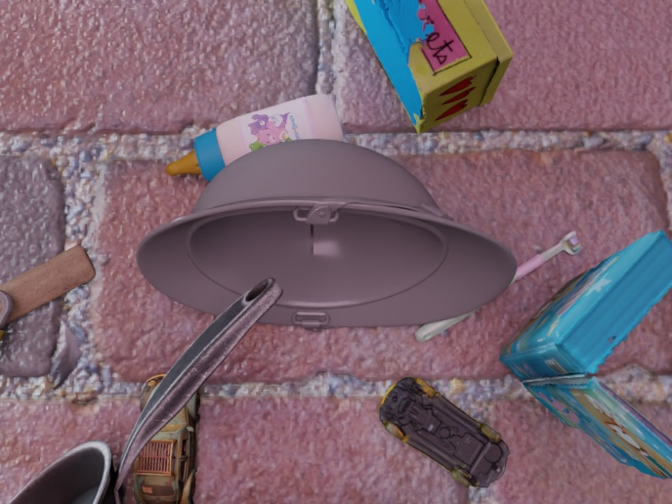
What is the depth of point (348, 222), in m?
0.61
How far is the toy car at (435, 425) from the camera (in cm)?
68.8
